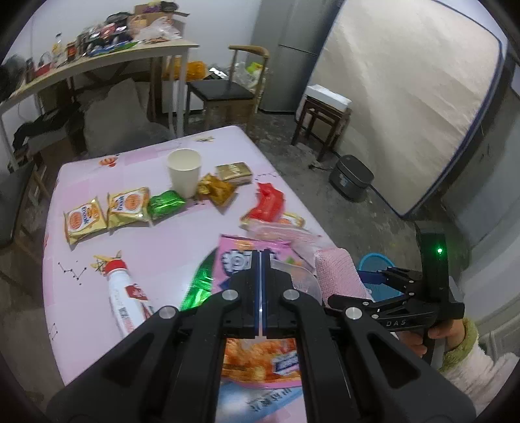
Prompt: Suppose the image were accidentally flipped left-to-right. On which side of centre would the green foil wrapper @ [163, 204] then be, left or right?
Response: right

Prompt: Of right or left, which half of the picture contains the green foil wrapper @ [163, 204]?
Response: left

